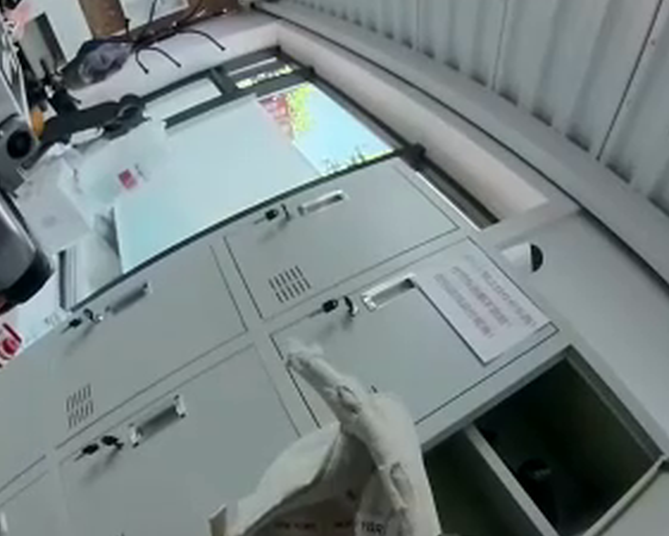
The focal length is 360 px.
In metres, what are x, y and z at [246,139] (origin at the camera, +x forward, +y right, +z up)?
(2.776, -0.663, 0.953)

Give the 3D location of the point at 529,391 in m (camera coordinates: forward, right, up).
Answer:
(0.639, 0.402, -0.248)

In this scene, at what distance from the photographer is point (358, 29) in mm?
2855

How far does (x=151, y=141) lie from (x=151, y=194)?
884 mm

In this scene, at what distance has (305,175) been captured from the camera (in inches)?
91.99

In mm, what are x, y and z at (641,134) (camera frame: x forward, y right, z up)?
(1138, 1180, 627)

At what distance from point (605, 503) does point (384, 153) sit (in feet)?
7.53

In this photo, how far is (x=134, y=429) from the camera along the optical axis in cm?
55.0

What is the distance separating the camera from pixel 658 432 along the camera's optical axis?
1.219ft

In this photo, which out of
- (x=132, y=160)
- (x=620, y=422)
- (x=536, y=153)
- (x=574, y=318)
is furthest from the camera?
(x=132, y=160)

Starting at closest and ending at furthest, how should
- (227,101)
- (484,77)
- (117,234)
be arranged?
1. (484,77)
2. (117,234)
3. (227,101)

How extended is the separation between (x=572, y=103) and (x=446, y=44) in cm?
99.5

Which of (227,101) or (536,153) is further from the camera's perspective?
(227,101)

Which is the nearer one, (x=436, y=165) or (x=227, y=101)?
(x=436, y=165)

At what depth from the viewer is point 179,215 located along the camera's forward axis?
2.31 meters

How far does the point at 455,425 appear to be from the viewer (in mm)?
466

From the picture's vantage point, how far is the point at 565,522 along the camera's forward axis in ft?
1.63

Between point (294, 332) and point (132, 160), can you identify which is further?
point (132, 160)

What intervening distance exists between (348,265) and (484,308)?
0.26 m

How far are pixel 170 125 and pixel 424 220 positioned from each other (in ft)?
10.13

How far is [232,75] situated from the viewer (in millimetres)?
3796

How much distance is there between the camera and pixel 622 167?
1.28 meters

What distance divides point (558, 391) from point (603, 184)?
47.13 inches
